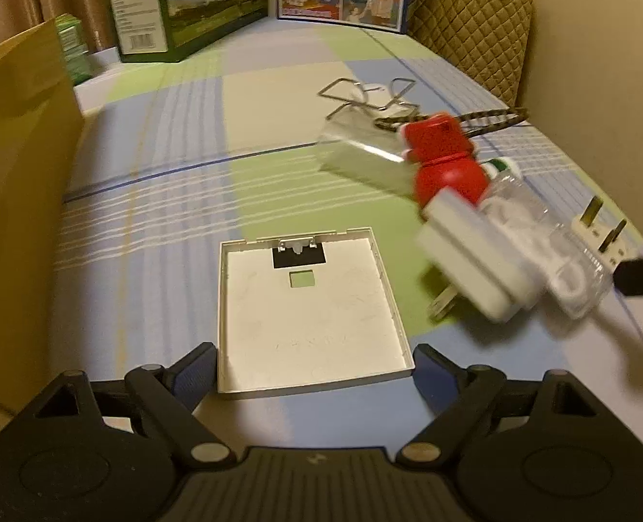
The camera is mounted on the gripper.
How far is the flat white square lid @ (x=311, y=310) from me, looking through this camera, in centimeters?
About 17.7 centimeters.
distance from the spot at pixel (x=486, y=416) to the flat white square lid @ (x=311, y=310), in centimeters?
11.2 centimeters
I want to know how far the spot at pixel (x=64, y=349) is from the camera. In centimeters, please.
Its depth is about 15.6 centimeters.
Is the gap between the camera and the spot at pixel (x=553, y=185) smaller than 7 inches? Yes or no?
No
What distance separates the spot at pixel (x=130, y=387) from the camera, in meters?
The camera is 0.082 meters from the spot at pixel (x=130, y=387).
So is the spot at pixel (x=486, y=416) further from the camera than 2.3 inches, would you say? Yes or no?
Yes
